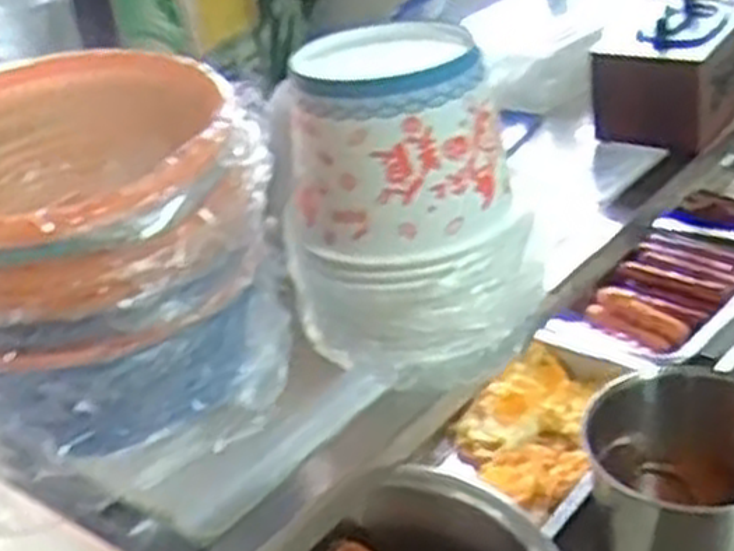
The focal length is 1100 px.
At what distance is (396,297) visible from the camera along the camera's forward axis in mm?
601

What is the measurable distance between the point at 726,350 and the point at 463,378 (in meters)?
0.664

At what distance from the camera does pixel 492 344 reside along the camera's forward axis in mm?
621

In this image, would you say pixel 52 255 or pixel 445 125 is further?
pixel 445 125

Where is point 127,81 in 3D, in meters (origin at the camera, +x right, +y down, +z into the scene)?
(-0.132, -0.107, 0.606)

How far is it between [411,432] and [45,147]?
0.269 m

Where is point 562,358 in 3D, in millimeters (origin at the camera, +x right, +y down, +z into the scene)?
(204, 86, 1147)

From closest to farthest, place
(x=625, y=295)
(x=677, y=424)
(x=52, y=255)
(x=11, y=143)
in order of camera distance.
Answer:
(x=52, y=255)
(x=11, y=143)
(x=677, y=424)
(x=625, y=295)

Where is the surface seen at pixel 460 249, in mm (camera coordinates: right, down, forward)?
(52, -14, 602)

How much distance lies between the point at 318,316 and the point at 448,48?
17.1 cm

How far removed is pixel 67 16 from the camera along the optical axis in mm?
2159

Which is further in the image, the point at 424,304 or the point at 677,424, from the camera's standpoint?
the point at 677,424

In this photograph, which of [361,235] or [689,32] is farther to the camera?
[689,32]

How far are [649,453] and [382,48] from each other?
52.0 centimetres

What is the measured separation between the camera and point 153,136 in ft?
2.036

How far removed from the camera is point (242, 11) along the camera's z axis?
2.301 metres

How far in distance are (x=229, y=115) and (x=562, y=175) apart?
1.433ft

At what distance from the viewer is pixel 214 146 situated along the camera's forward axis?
0.526m

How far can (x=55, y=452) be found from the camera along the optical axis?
0.549 m

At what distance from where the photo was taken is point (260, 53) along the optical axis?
2403 mm

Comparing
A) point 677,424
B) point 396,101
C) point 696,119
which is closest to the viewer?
point 396,101

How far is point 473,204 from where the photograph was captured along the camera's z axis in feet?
1.949

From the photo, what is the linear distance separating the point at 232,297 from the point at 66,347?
85 mm
